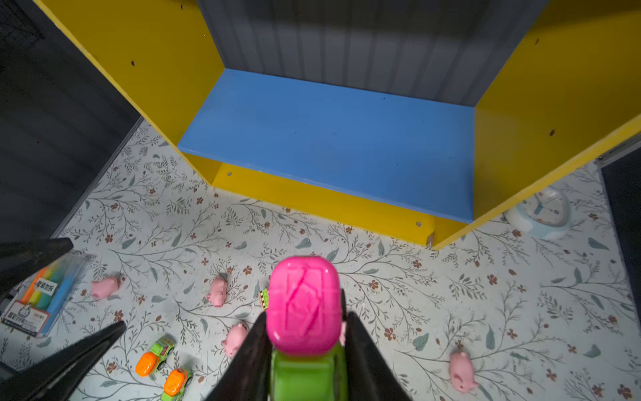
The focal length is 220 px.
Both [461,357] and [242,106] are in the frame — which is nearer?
[461,357]

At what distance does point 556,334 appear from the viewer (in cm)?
36.1

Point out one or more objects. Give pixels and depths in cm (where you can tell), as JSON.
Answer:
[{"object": "highlighter pack", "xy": [37, 298]}, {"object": "pink-and-green toy vehicle", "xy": [303, 305], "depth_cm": 6.9}]

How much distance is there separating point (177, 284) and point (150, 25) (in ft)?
1.350

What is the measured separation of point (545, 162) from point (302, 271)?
260 millimetres

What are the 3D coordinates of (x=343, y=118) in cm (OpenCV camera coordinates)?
(6.0, -12.6, 39.7)

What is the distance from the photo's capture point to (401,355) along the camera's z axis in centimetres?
36.7

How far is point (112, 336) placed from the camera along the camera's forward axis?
17.0 centimetres

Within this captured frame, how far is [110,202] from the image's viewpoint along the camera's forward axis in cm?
53.7

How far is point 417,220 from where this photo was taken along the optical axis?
1.460 ft

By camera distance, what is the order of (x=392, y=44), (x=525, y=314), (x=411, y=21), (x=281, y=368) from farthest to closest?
(x=392, y=44) > (x=411, y=21) > (x=525, y=314) > (x=281, y=368)

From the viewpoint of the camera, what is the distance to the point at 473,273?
16.05 inches

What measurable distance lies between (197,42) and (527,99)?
1.614 ft

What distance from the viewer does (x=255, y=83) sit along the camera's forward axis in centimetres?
45.2

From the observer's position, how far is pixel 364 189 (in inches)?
13.35

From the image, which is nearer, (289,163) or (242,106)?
(289,163)

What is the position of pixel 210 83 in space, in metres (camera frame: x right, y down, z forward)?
(-0.198, -0.210, 0.452)

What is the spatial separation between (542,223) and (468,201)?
0.681ft
